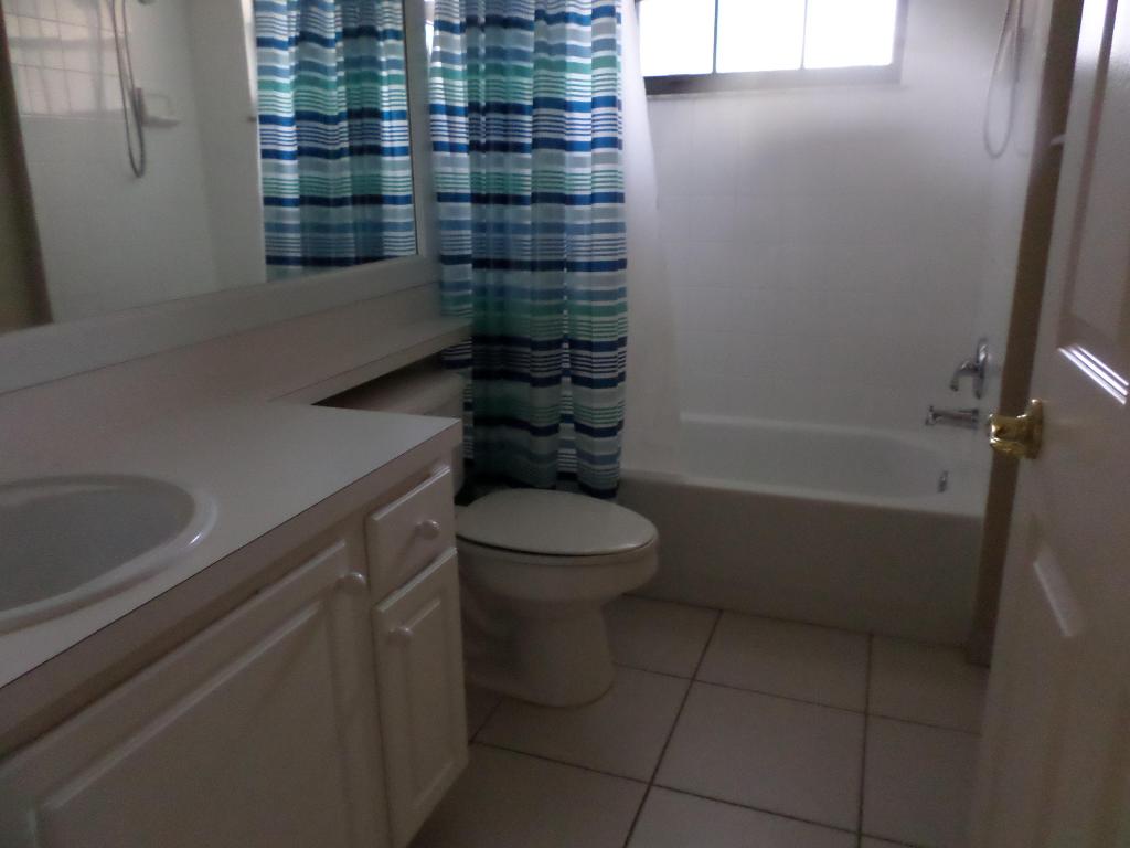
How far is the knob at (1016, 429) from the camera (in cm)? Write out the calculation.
Opposite edges: (1030, 399), (1030, 460)
True span ≈ 6.8 cm
Span in the image = 460 - 399 = 61 px
Focal length ≈ 820 px
Distance = focal length * true span / span in the image = 820 * 6.8 / 61 = 91.4 cm
